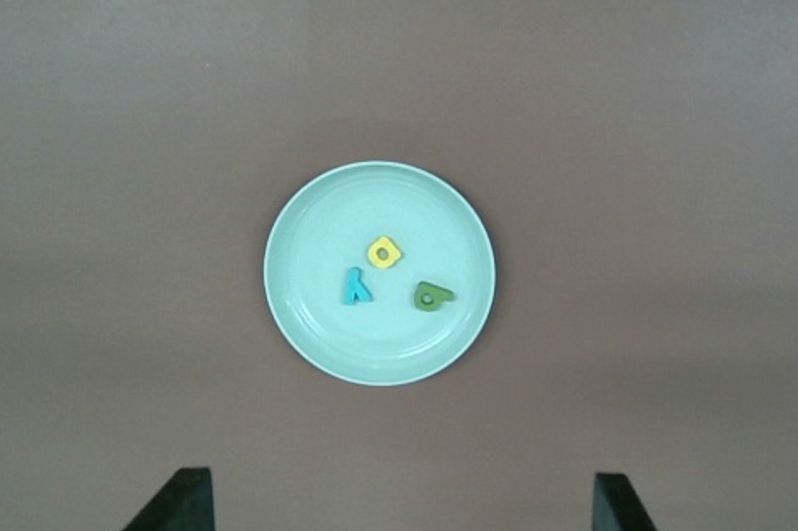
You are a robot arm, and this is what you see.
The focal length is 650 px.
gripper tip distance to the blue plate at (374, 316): 42.4 cm
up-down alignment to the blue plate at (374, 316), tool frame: down: 4.7 cm
